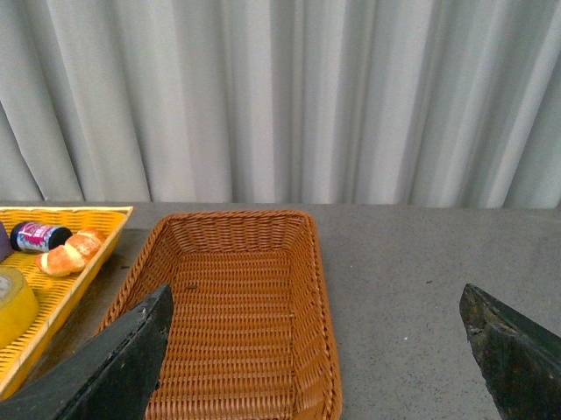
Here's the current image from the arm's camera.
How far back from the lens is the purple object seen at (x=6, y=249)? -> About 21.9 in
